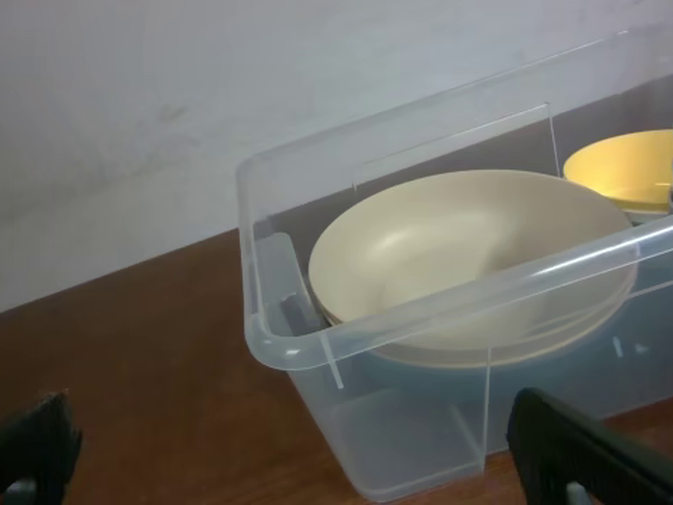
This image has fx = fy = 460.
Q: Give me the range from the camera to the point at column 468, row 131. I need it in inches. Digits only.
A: 16.8
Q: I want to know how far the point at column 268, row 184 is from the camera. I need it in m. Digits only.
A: 0.409
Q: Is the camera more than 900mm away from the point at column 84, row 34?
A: no
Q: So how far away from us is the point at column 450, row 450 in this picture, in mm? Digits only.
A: 239
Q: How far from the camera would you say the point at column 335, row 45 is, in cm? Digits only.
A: 55.3
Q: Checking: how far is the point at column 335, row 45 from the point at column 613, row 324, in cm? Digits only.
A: 45.9
